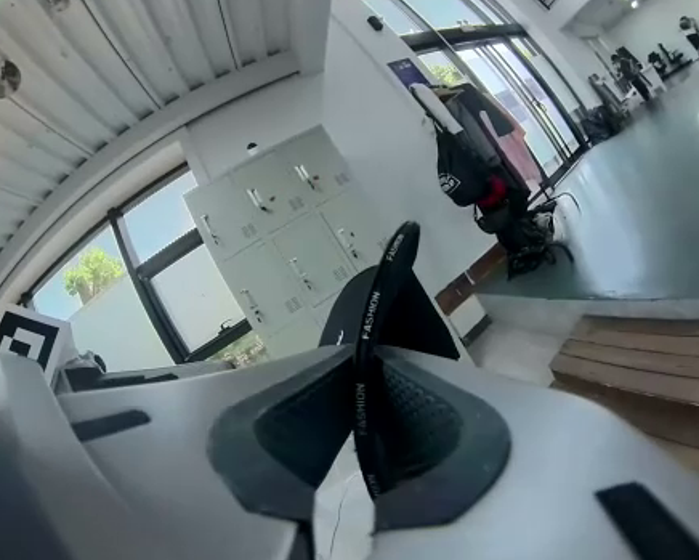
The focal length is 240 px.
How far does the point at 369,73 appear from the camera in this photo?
5.778 feet

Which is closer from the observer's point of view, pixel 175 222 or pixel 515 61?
pixel 175 222

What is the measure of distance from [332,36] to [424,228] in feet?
7.182

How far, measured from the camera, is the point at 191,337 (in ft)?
6.222

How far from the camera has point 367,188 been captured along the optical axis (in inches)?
70.12

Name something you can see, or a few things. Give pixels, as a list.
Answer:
- cap (385, 292)

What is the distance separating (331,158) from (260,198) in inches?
18.22

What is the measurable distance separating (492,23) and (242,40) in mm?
4400

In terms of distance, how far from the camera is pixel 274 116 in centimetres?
165.4

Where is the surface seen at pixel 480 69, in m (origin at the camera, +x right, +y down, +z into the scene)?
(1.853, -2.907, 2.324)

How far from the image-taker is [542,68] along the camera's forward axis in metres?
2.512

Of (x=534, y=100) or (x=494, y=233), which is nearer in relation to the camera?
(x=494, y=233)

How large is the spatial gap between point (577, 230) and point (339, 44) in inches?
110.09

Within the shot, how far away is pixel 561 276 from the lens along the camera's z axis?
116.2 cm

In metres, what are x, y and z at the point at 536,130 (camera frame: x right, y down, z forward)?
(2.713, -2.044, 2.473)

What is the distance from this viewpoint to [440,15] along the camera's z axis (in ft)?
7.294

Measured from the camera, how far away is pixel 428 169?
1863 mm

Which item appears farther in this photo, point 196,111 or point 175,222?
point 175,222
